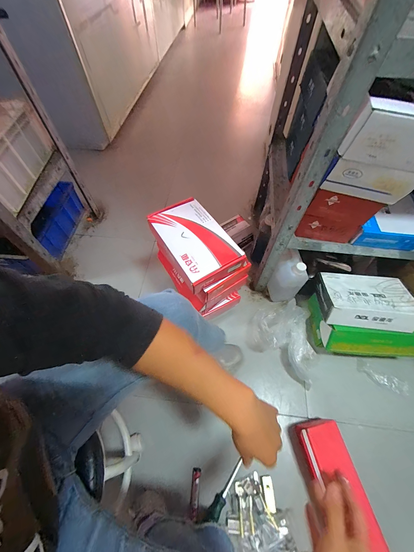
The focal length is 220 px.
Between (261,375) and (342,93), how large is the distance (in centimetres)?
71.0

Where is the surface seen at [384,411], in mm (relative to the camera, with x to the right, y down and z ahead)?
(531, 404, 667)

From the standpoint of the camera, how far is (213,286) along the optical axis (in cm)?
57.8

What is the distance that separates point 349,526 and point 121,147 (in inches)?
79.07

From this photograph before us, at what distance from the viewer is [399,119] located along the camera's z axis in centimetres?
31.7

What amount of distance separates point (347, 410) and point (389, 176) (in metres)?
0.654

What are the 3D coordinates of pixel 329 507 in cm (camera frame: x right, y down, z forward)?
(14.5, 27.5, 26.4)

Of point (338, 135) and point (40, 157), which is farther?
point (40, 157)

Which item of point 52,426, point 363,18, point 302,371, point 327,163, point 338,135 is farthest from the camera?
point 302,371

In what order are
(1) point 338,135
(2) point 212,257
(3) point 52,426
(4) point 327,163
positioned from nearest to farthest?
1. (3) point 52,426
2. (1) point 338,135
3. (4) point 327,163
4. (2) point 212,257

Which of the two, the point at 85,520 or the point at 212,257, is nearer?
the point at 85,520

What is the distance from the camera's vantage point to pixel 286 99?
2.424 ft

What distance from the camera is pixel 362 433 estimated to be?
638mm

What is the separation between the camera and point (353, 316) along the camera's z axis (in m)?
0.626

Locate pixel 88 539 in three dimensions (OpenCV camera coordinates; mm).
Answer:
(-165, 367, 311)

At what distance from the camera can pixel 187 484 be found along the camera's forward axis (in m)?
0.586

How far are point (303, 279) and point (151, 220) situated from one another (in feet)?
1.598

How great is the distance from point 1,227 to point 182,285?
53.1cm

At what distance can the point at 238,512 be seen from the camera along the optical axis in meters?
0.551

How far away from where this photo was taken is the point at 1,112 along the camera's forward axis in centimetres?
73.2

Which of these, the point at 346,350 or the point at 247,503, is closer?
the point at 247,503

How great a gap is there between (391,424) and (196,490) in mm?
578

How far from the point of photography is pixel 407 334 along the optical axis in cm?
63.1
